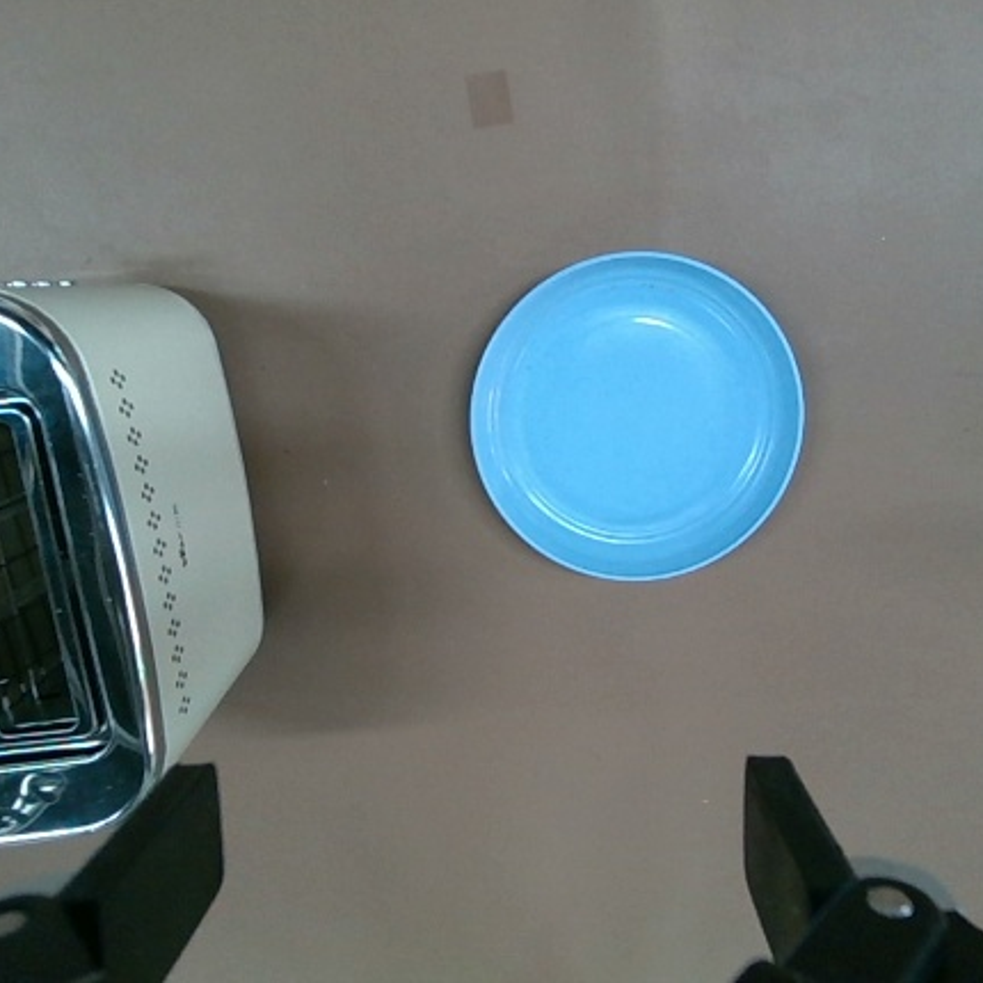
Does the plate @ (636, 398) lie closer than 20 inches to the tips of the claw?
yes

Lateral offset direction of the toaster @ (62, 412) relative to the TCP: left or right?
From what I can see, left.

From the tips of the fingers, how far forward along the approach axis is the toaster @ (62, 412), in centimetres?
Roughly 20.2 centimetres.

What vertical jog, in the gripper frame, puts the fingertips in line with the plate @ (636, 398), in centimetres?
You'd move 5.6 centimetres up.

